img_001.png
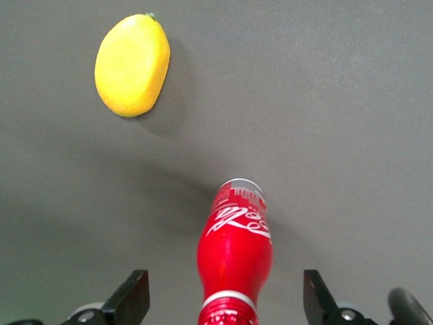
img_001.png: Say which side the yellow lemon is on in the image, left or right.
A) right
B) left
B)

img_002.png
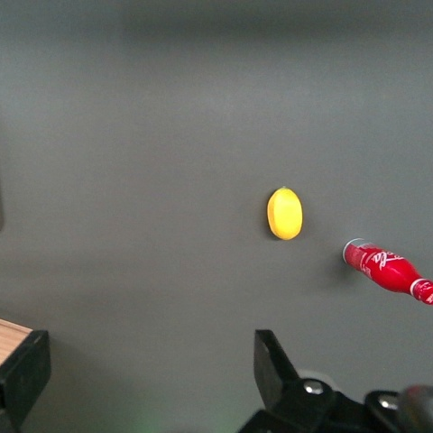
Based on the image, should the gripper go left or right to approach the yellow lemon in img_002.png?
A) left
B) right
B)

